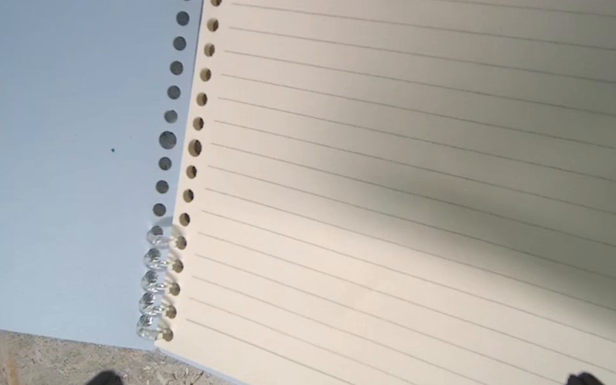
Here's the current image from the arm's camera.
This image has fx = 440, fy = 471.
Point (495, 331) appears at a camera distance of 5.9 inches.
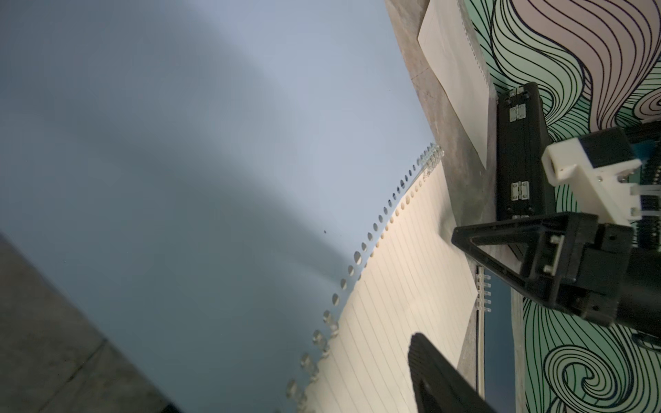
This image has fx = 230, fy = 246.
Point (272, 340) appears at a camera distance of 4.1 inches.
